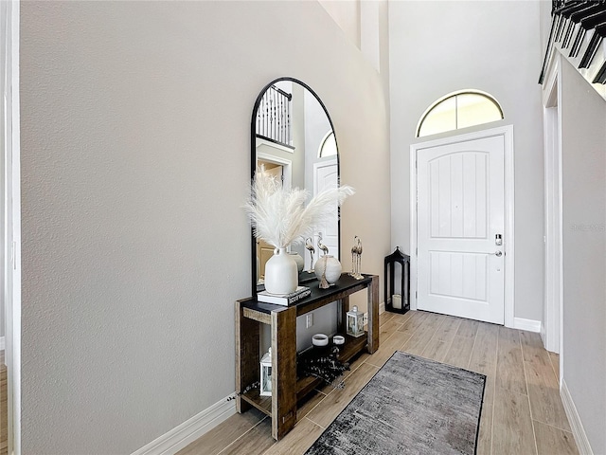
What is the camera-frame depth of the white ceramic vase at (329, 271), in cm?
225.0
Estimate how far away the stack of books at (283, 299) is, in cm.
172.1
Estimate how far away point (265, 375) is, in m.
1.712
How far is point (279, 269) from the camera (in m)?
1.734
